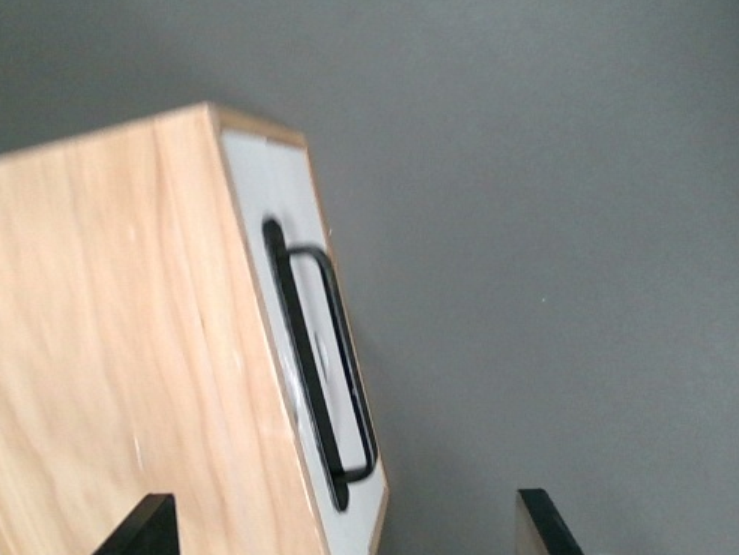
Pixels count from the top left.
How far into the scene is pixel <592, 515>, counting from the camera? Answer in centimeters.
53cm.
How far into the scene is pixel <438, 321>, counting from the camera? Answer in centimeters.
53cm.
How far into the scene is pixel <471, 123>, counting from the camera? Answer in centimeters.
50cm.
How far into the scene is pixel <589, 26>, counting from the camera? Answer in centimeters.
48cm.
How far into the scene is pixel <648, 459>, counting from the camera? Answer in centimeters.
52cm.
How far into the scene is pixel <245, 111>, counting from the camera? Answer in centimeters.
53cm.
